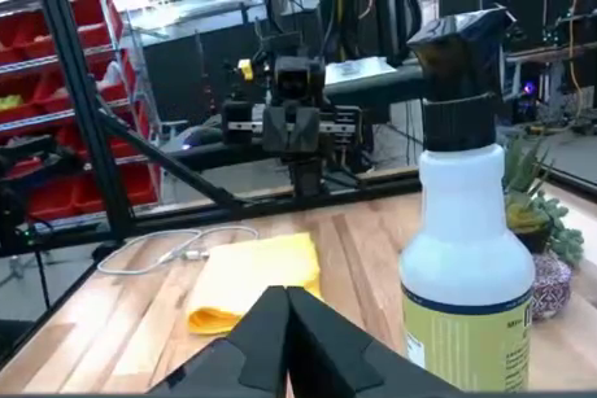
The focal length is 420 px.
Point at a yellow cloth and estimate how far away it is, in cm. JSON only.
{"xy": [253, 265], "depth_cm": 53.8}
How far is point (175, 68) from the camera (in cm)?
439.9
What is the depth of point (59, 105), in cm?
278.4
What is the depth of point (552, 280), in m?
0.35
